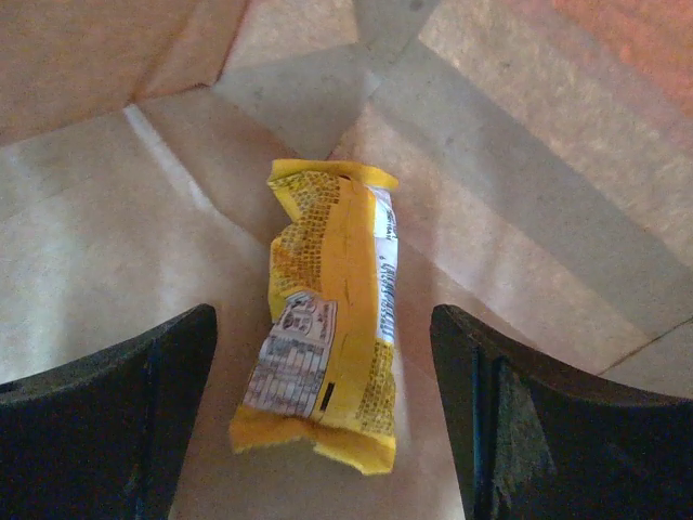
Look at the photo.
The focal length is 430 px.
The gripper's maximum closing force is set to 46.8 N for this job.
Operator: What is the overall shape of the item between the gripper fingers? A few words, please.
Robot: Long and roughly rectangular
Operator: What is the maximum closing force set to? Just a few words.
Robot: 46.8 N
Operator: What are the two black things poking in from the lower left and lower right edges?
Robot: They look like the two fingers of the gripper.
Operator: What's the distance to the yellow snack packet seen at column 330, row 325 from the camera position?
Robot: 14.1 cm
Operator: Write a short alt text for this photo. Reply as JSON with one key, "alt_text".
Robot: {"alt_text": "A small yellow wrapper lying on a creased brown surface between two dark gripper fingers"}
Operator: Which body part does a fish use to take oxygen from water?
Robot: A fish uses its gills to take oxygen from water.
